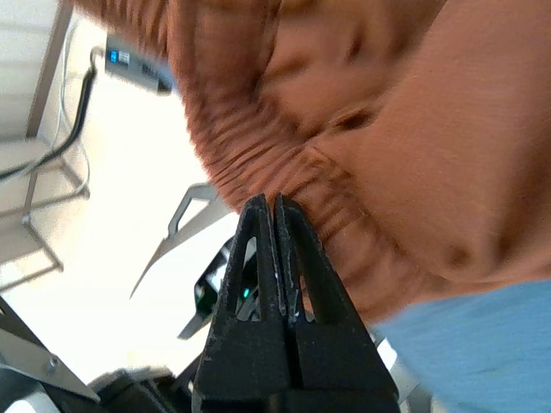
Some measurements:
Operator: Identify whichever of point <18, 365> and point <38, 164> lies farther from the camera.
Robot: Point <38, 164>.
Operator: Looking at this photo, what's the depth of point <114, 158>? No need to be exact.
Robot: About 1.2m.
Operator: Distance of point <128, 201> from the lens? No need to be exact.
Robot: About 1.2m.
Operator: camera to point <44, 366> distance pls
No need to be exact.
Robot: About 0.3m.
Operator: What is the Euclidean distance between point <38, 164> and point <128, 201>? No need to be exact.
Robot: About 0.4m.
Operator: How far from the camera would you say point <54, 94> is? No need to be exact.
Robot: About 1.3m.
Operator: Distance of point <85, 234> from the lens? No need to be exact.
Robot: About 1.4m.
